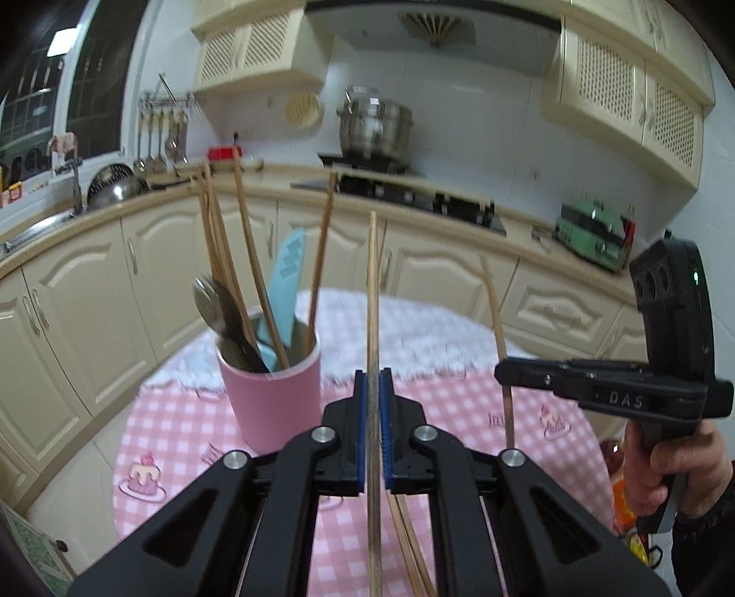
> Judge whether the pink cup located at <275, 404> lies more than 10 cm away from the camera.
yes
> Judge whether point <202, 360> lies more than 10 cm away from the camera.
yes
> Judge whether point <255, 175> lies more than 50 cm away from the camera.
yes
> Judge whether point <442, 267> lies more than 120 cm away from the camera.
no
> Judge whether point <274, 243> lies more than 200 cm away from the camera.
no
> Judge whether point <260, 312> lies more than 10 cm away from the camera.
yes
